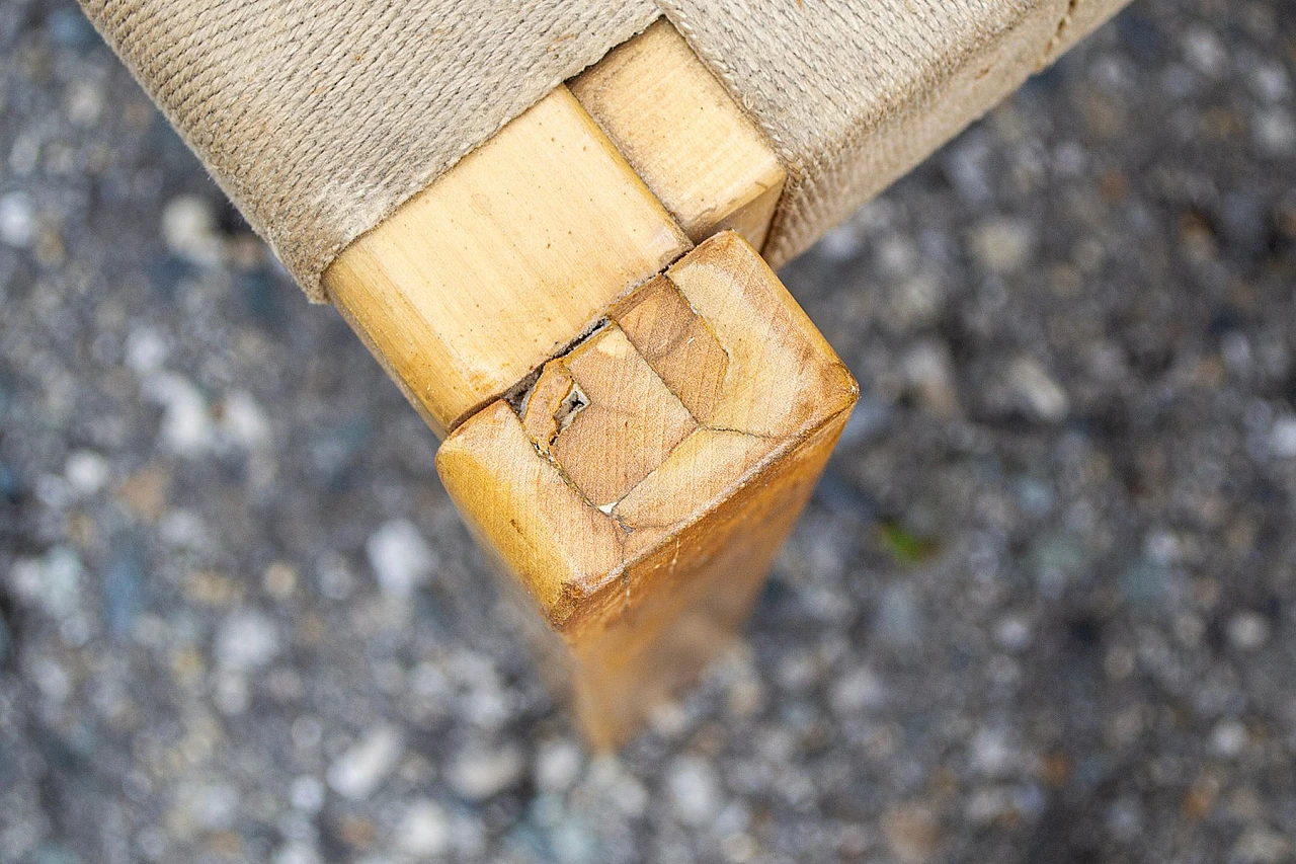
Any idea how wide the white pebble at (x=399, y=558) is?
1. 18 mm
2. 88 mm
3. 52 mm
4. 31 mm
1. 18 mm
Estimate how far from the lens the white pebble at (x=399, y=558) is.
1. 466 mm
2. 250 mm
1. 466 mm
